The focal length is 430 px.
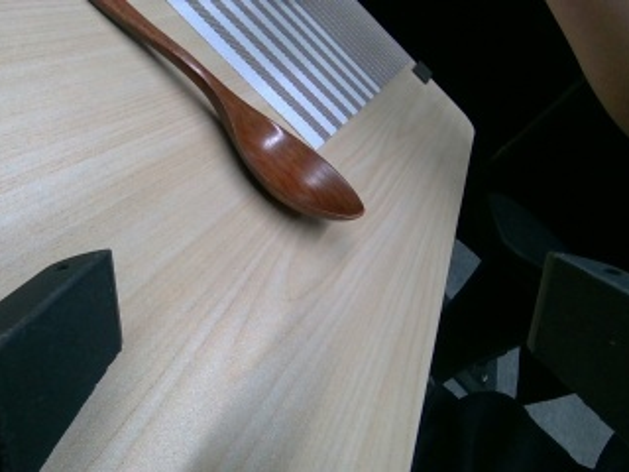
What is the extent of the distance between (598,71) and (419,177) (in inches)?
4.97

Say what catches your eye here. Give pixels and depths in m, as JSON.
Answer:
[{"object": "wooden table", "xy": [65, 177], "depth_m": 0.121}]

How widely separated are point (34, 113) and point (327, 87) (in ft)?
0.61

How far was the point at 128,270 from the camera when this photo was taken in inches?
4.65

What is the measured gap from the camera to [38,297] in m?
0.06

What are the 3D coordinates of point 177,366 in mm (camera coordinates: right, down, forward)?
(-37, 35, 112)

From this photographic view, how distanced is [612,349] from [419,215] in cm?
18.5

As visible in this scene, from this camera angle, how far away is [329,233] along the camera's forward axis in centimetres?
19.0

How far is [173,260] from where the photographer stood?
13.0 centimetres

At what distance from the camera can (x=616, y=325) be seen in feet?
0.26

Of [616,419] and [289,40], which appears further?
[289,40]

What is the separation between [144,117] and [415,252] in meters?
0.15

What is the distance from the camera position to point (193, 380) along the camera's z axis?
0.11m

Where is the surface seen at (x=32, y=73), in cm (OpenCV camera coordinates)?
(-9.2, -5.3, 13.3)

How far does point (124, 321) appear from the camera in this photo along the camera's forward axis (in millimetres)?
109

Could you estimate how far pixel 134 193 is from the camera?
13.4 centimetres

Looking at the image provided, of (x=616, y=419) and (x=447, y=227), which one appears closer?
(x=616, y=419)

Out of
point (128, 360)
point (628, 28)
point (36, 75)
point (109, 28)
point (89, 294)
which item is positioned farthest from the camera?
point (628, 28)
